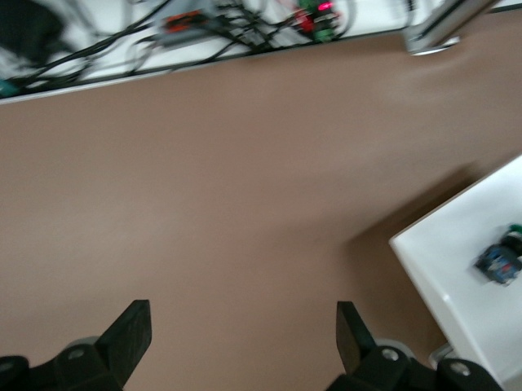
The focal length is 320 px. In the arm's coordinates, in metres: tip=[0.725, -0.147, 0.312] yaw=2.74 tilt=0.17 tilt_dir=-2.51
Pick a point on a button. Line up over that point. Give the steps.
Button: pixel (502, 259)
Spot straight below the gripper: (239, 252)
Offset right in the image ≈ 0.337 m
Offset up in the image ≈ -0.008 m
Image right, in the arm's axes = (cos(yaw), sin(yaw)) = (cos(2.74), sin(2.74)) = (-0.920, 0.391)
Image up, in the arm's axes = (-sin(yaw), cos(yaw)) = (-0.391, -0.920)
Move = offset right * image right + offset up * image up = 0.337 * (-0.920, 0.391) + (-0.008) * (-0.391, -0.920) = (-0.307, 0.139) m
Goal = tip + move = (0.725, -0.147) + (-0.307, 0.139) = (0.418, -0.008) m
Distance to move = sqrt((-0.307)^2 + 0.139^2) = 0.337 m
Lined up already (within 0.02 m)? 0.337 >= 0.02, so no
